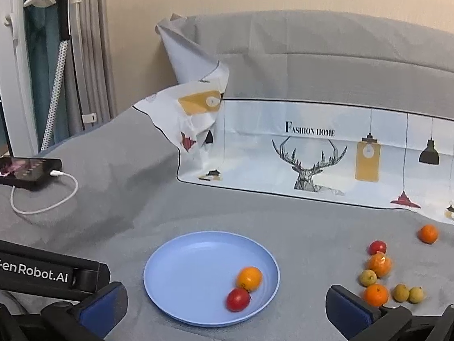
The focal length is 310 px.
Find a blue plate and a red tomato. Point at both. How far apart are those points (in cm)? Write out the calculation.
Blue plate: pixel (189, 276), depth ≈ 45.8 cm
Red tomato: pixel (237, 300), depth ≈ 39.6 cm
Difference across the image ≈ 7.4 cm
Depth difference = 45.8 − 39.6 = 6.2 cm
Distance = √(difference across the image² + depth difference²) = √(7.4² + 6.2²) = 9.7 cm
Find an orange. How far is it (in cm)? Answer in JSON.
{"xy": [376, 294], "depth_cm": 39.0}
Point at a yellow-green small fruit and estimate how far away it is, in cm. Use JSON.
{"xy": [401, 293], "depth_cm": 40.0}
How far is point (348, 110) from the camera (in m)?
0.690
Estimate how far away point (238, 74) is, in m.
0.745
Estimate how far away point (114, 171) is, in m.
0.516
